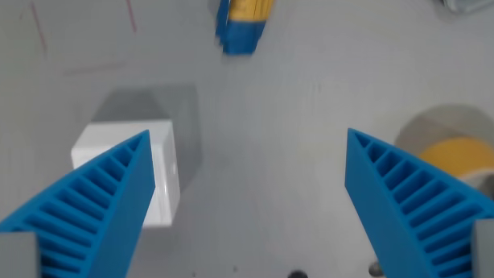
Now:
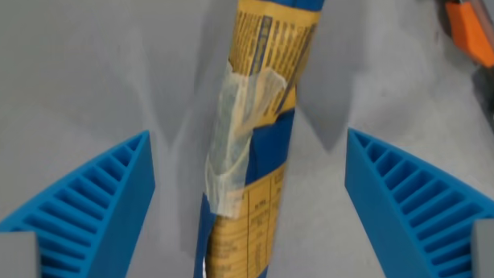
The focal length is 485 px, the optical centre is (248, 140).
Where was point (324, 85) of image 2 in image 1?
out of view
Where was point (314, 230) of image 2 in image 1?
[299, 13]
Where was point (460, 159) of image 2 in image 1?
out of view
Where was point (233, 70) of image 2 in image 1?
out of view
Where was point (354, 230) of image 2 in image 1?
[326, 17]
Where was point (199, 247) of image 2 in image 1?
out of view
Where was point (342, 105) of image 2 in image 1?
out of view
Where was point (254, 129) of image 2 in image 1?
out of view
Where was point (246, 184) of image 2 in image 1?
out of view
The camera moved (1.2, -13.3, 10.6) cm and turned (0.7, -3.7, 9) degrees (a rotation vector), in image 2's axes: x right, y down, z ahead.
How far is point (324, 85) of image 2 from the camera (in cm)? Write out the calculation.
In image 1: out of view, so can't triangulate
Depth ≈ 20.5 cm
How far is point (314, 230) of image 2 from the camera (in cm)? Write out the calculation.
In image 1: (299, 13)
Lens distortion: small
Without the rotation = (299, 13) rotated by (-0.7, 3.7, -9) degrees = (310, 9)
Shift in y = 9 - 230 = -221 px
Pixels from centre = 9 - 140 = -131 px
Depth = (focal length × move down - pixels from centre × move ahead) / shift = (485 × (-13.3) - (-131) × 10.6) / (-221) = (-6450.5 - (-1388.6)) / (-221) = -5061.9 / (-221) = 22.9 cm
